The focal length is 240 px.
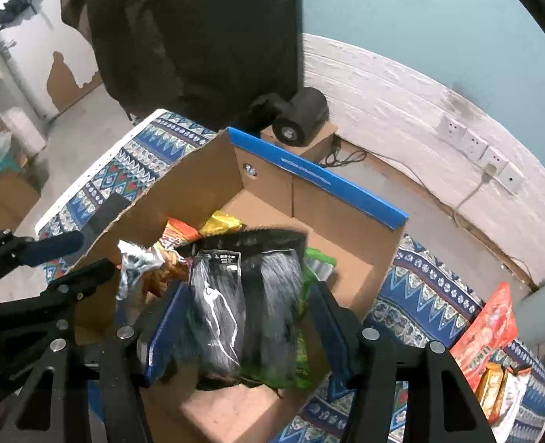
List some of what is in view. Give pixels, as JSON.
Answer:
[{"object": "black-and-silver snack bag", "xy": [236, 286]}]

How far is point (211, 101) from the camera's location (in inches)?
22.58

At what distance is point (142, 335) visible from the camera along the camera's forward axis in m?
0.07

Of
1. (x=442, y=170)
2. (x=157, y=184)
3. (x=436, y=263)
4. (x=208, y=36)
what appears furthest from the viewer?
(x=442, y=170)

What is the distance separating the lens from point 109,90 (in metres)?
0.53

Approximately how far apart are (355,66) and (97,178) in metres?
0.78

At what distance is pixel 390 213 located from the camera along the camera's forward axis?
0.666ft

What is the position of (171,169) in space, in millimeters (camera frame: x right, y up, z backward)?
(-107, 56, -241)

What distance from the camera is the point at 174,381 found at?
0.715 feet

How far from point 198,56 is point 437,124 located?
68.7cm

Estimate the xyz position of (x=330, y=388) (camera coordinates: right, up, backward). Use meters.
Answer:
(0.064, -0.170, -0.203)

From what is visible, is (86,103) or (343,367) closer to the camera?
(343,367)

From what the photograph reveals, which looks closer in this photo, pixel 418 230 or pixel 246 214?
pixel 246 214

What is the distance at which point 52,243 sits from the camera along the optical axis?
0.416 feet

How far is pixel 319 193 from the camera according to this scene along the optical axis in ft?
0.83

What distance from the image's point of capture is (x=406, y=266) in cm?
26.8

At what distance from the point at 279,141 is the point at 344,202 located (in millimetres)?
595

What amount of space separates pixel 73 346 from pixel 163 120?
1.613ft
